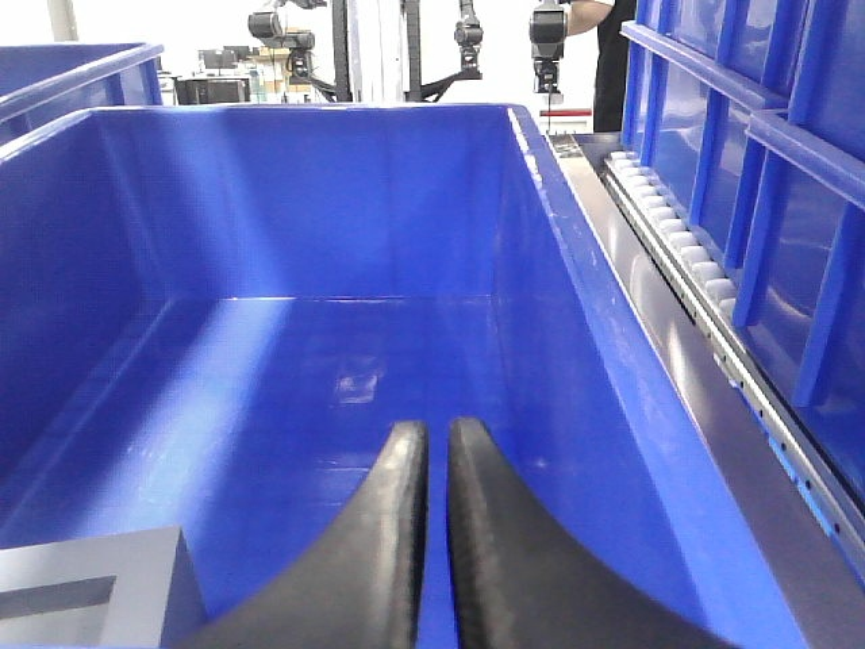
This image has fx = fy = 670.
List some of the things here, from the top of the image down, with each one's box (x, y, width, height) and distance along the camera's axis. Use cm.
blue plastic bin: [789, 0, 76, 160]; 42.3 cm
blue plastic bin: [622, 23, 165, 257]; 72.7 cm
blue plastic bin: [0, 43, 164, 100]; 61.0 cm
blue plastic bin: [0, 105, 804, 544]; 56.9 cm
blue plastic bin: [734, 112, 131, 390]; 45.4 cm
gray box: [0, 527, 205, 121]; 23.9 cm

